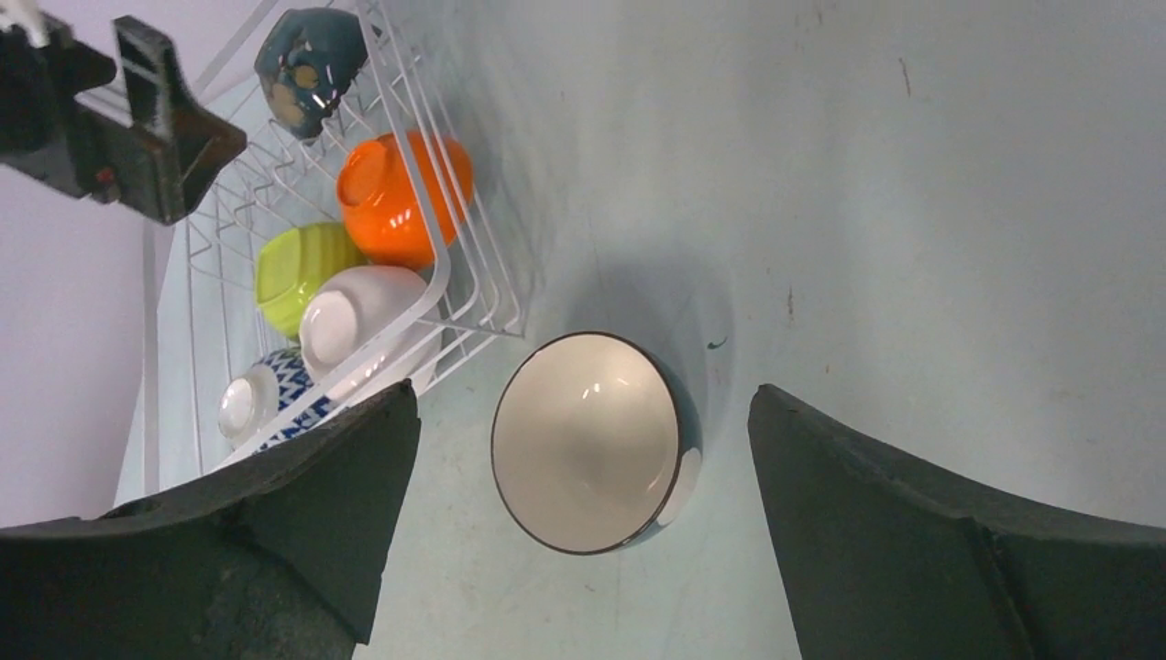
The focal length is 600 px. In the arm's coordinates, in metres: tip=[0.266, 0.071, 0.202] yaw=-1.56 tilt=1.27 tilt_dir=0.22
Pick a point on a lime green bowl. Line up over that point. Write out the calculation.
Lime green bowl: pixel (310, 253)
Spot straight below the gripper: (787, 461)
Offset right in the image ≈ -0.331 m
Offset up in the image ≈ 0.170 m
Image right, in the arm's axes = (cos(yaw), sin(yaw)) = (cos(-1.56), sin(-1.56)) = (0.011, -1.000)
Image up, in the arm's axes = (-sin(yaw), cos(yaw)) = (1.000, 0.011)
Move = offset right × image right + offset up × image up = -0.331 × (0.011, -1.000) + 0.170 × (1.000, 0.011) = (0.166, 0.333) m
New position = tip + move = (0.266, 0.071) + (0.166, 0.333) = (0.432, 0.404) m
Length of the move = √(0.166² + 0.333²) = 0.372 m
Lined up to begin with (within 0.02 m)? 0.372 ≥ 0.02, so no
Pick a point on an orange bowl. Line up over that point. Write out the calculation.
Orange bowl: pixel (374, 189)
Spot straight below the gripper: (787, 461)
Offset right in the image ≈ -0.242 m
Offset up in the image ≈ 0.192 m
Image right, in the arm's axes = (cos(yaw), sin(yaw)) = (cos(-1.56), sin(-1.56)) = (0.011, -1.000)
Image up, in the arm's axes = (-sin(yaw), cos(yaw)) = (1.000, 0.011)
Move = offset right × image right + offset up × image up = -0.242 × (0.011, -1.000) + 0.192 × (1.000, 0.011) = (0.189, 0.244) m
New position = tip + move = (0.266, 0.071) + (0.189, 0.244) = (0.455, 0.315) m
Length of the move = √(0.189² + 0.244²) = 0.309 m
Lined up to begin with (within 0.02 m)? 0.309 ≥ 0.02, so no
